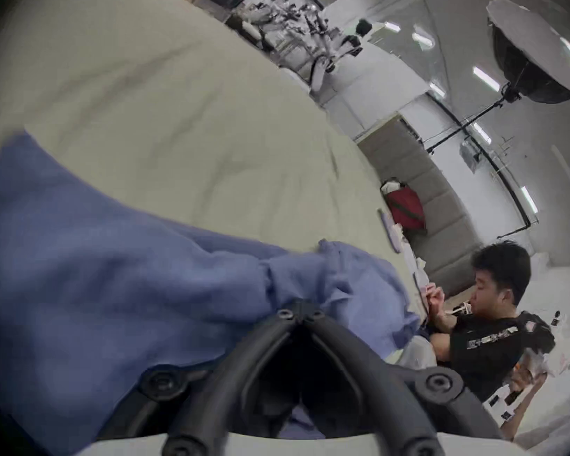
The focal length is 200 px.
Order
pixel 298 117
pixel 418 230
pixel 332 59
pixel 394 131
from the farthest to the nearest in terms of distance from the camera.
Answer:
pixel 332 59 > pixel 394 131 > pixel 418 230 > pixel 298 117

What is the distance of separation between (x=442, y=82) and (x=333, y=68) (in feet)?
24.372

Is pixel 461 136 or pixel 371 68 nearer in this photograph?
pixel 371 68

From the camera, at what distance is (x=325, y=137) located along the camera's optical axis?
57.5cm

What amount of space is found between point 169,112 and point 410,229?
35.71 inches

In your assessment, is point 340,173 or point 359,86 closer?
point 340,173

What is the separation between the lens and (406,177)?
3.055 feet

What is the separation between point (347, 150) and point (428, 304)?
0.693m

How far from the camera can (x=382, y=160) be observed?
3.489 ft

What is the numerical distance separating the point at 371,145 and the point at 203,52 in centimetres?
117.6

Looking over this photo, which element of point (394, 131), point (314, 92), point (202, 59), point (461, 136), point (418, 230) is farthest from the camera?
point (461, 136)

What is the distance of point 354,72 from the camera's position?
8.245 feet

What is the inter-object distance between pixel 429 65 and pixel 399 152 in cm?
863.9

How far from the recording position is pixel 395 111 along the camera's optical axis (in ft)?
7.016

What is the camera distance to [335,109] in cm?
276.8

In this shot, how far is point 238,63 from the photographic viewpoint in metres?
0.340

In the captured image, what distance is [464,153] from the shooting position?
4488 millimetres

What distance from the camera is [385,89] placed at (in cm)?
218.0

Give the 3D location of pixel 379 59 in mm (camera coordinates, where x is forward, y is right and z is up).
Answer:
(2203, 1502, 2788)

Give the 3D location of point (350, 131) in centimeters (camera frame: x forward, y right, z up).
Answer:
(260.7, 95.9, 143.9)

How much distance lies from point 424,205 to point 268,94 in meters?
0.892

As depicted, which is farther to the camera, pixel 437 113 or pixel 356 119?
pixel 437 113

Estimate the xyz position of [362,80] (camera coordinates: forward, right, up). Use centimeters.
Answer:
(241.9, 121.0, 236.1)
